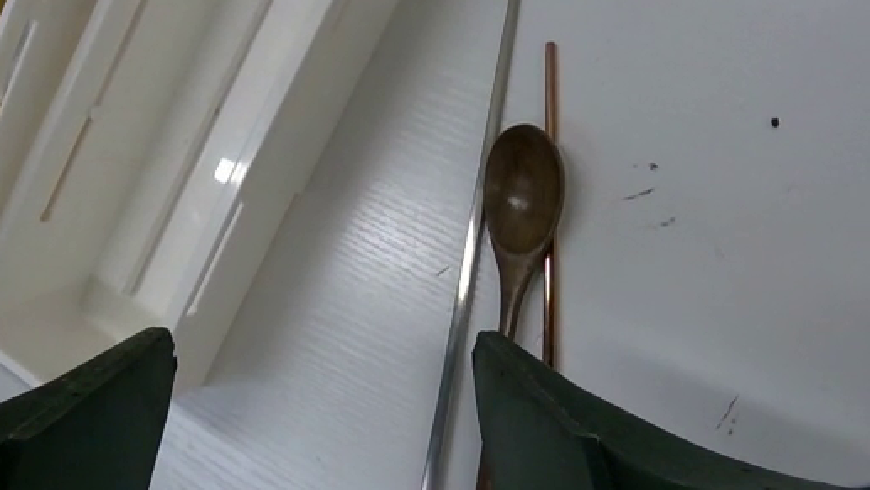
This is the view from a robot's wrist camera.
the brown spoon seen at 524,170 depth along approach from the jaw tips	10.4 cm
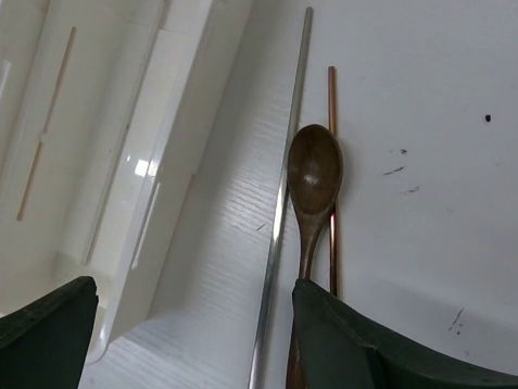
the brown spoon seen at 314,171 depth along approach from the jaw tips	9.3 cm
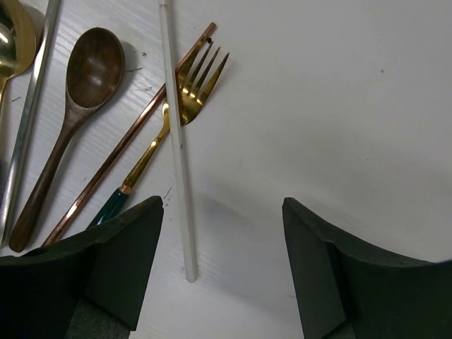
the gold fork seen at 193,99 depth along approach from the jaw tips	6.9 cm
